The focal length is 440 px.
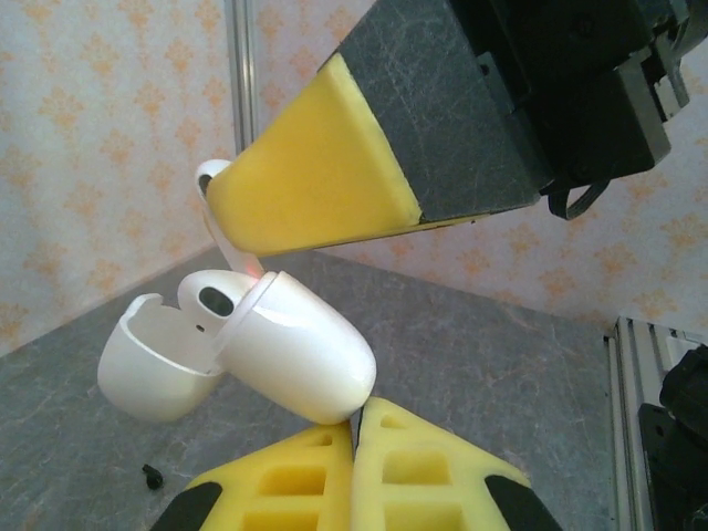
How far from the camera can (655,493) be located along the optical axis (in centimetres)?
41.7

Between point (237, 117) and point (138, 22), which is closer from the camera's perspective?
point (138, 22)

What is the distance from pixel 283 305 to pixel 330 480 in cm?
2.7

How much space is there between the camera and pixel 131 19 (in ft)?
2.045

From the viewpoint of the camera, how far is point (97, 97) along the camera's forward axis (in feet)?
1.995

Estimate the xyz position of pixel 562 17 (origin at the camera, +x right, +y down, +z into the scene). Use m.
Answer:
(0.046, -0.054, 0.093)

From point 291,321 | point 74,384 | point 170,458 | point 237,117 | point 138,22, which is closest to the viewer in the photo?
point 291,321

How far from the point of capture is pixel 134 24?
62.9 cm

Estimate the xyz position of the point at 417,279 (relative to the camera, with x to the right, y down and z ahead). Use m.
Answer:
(0.125, 0.023, 0.788)

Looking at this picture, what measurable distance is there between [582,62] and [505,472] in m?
0.085

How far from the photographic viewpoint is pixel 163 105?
0.705 metres

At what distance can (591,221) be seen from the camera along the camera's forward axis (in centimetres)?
66.8

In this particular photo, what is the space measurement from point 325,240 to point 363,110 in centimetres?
2.5

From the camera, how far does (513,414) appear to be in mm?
506

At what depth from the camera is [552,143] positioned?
10.6 centimetres

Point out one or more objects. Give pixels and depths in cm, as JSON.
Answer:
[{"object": "white case", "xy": [304, 349], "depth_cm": 7.0}]

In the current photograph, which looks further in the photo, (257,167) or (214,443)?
(214,443)
